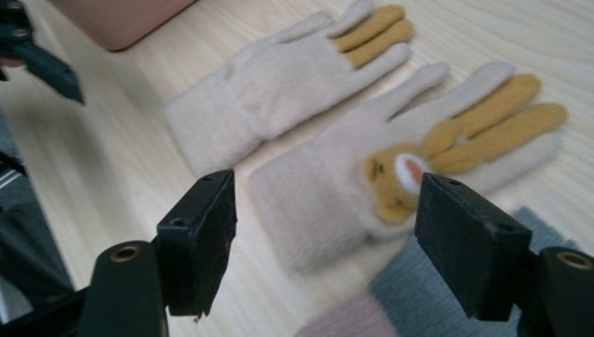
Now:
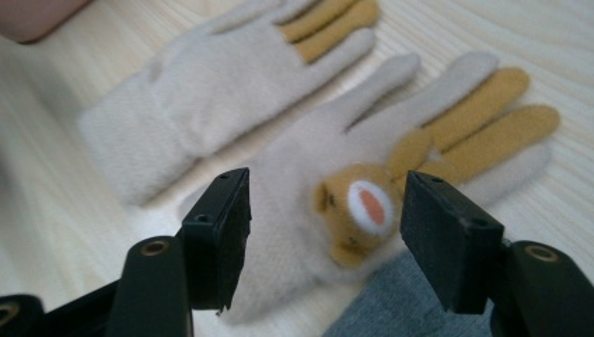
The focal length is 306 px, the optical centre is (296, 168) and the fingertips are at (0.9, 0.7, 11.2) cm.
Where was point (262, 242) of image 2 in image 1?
[322, 203]
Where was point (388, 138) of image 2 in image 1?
[424, 126]
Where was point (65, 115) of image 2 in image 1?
[147, 107]
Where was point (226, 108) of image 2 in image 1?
[290, 100]
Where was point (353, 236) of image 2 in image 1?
[399, 196]
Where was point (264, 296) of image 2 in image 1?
[324, 245]
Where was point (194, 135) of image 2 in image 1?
[262, 121]
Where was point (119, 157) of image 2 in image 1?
[200, 137]
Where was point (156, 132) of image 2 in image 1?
[230, 118]
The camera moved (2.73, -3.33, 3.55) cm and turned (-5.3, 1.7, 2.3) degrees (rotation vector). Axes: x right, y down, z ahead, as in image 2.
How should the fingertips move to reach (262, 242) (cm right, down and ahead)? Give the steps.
In image 1: (322, 203)
Lens distortion: small
Without the rotation = (322, 203) rotated by (5.3, -1.7, -2.3) degrees = (314, 174)
Disparity in y = 174 - 242 = -68 px
Pixels from centre = 174 - 168 = 6 px
Depth = (focal length * move down - pixels from centre * move ahead) / disparity = (306 * (-3.33) - 6 * 3.55) / (-68) = (-1018.98 - 21.3) / (-68) = -1040.28 / (-68) = 15.3 cm
Right of the camera = (x - centre x) * depth / focal length = (262 - 296) * 15.3 / 306 = -1.7 cm
Down from the camera = (y - centre y) * depth / focal length = (242 - 168) * 15.3 / 306 = 3.7 cm
Offset = (right, down, depth) - fingertips = (-1.7, 3.7, 15.3) - (0.9, 0.7, 11.2) = (-2.6, 3.0, 4.1) cm
Between the fingers? no
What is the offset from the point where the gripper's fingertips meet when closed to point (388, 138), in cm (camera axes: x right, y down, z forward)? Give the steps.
In image 1: (424, 126)
Lens distortion: small
Without the rotation = (424, 126) rotated by (5.3, -1.7, -2.3) degrees = (413, 92)
Disparity in y = 92 - 138 = -46 px
Pixels from centre = 92 - 168 = -76 px
Depth = (focal length * move down - pixels from centre * move ahead) / disparity = (306 * (-3.33) - (-76) * 3.55) / (-46) = (-1018.98 - (-269.8)) / (-46) = -749.18 / (-46) = 16.3 cm
Right of the camera = (x - centre x) * depth / focal length = (388 - 296) * 16.3 / 306 = 4.9 cm
Down from the camera = (y - centre y) * depth / focal length = (138 - 168) * 16.3 / 306 = -1.6 cm
Offset = (right, down, depth) - fingertips = (4.9, -1.6, 16.3) - (0.9, 0.7, 11.2) = (4.0, -2.3, 5.1) cm
Between the fingers? no
